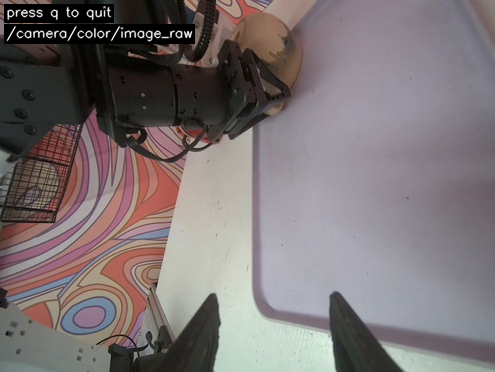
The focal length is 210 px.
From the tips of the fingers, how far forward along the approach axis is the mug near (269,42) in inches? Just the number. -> 9.8
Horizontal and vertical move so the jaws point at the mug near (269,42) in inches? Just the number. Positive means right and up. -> (0.1, 4.7)
